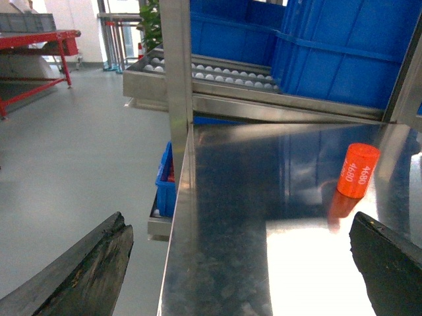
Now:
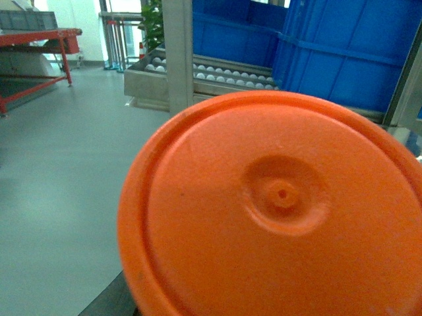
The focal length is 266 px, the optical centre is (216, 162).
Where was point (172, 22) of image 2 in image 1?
[170, 21]
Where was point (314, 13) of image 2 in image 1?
[312, 11]
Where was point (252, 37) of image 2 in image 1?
[250, 36]
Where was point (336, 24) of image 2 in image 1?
[334, 21]
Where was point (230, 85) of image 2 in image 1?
[229, 84]
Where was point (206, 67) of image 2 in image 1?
[204, 67]
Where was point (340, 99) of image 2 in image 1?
[339, 96]
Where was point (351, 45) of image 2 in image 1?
[350, 42]
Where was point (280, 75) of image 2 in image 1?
[279, 73]
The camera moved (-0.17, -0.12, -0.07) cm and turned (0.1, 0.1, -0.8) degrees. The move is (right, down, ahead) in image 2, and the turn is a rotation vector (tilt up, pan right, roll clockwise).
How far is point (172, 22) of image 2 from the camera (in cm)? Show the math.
Same point in image 1: (170, 21)
Lens distortion: small
Corrected for the turn = (170, 21) rotated by (-0.1, -0.1, 0.8) degrees = (172, 21)
Shift in y = 21 − 22 = -1 px, too small to triangulate
Depth ≈ 61.3 cm
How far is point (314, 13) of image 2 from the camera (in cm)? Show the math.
Same point in image 1: (312, 11)
Lens distortion: small
Corrected for the turn = (312, 11) rotated by (-0.1, -0.1, 0.8) degrees = (313, 13)
Shift in x = 313 − 314 = -1 px, too small to triangulate
Depth ≈ 70.9 cm
